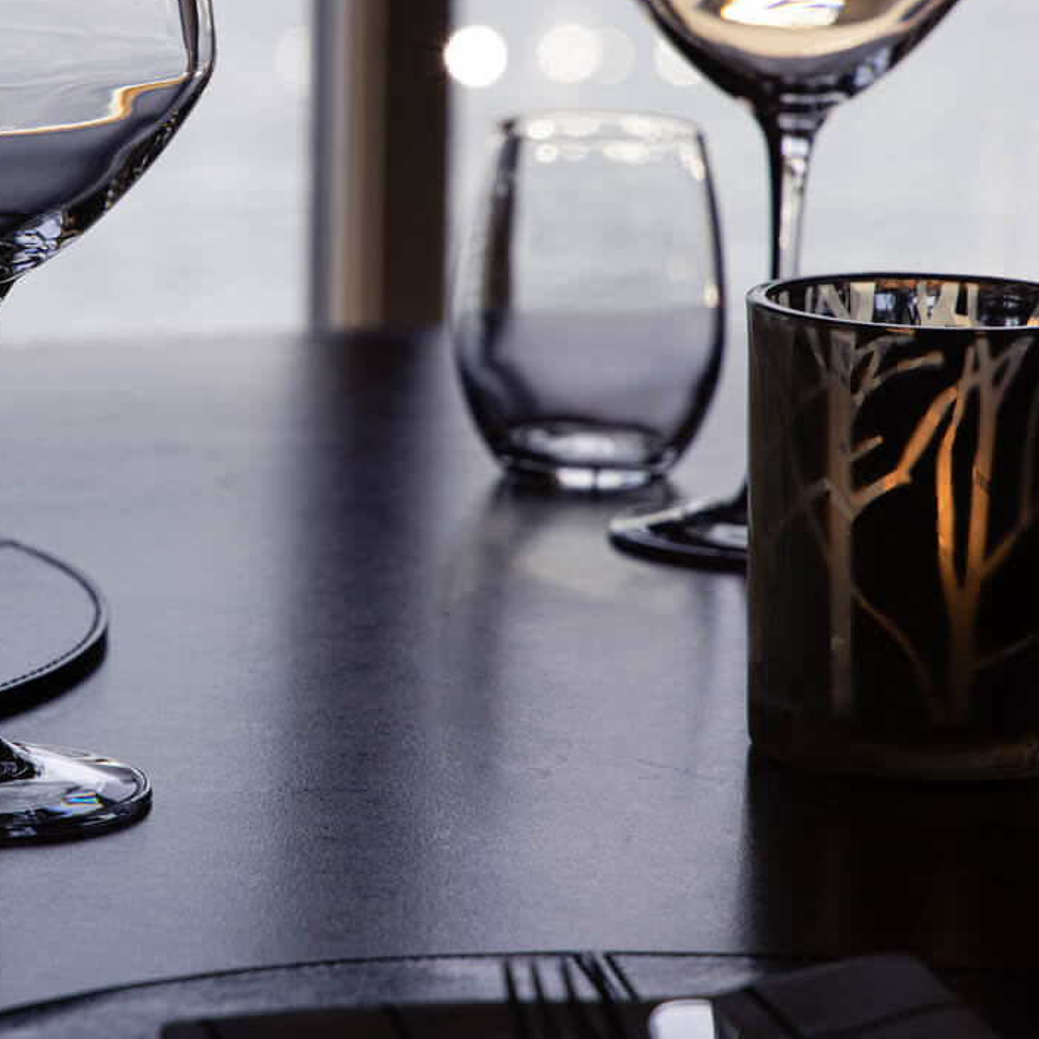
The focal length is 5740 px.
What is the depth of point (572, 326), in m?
1.520
